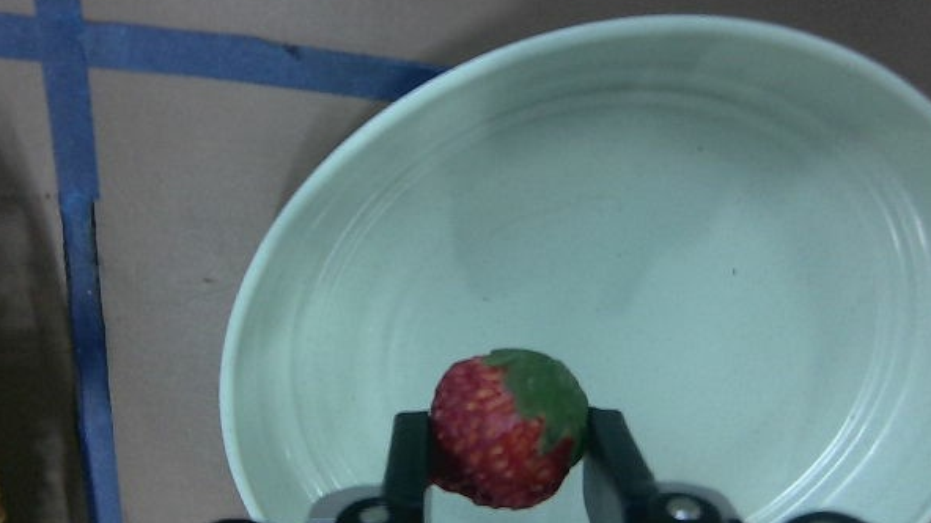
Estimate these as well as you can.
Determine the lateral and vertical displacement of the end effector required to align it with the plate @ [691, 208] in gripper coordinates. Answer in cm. right: 4.5, up: 5.0
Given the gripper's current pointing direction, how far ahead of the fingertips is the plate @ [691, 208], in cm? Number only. 3.3
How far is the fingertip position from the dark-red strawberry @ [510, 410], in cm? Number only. 2.3
